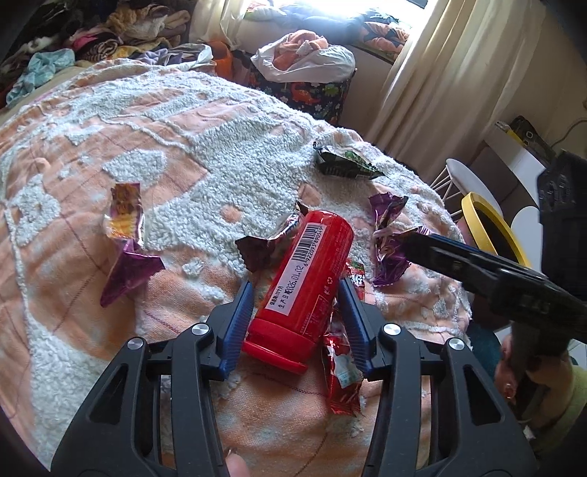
The picture puts the red tube @ (x=305, y=283) at a depth of 10.6cm.
Looking at the curtains @ (x=433, y=73) and the brown wrapper @ (x=264, y=246), what sits nearer the lens is the brown wrapper.
The direct distance between the curtains @ (x=433, y=73) and the red tube @ (x=305, y=283) works out to 129.8cm.
From the bed @ (x=110, y=154) to the red wrapper @ (x=341, y=374) it is 22.9cm.
The red wrapper @ (x=341, y=374) is at a depth of 9.0cm.
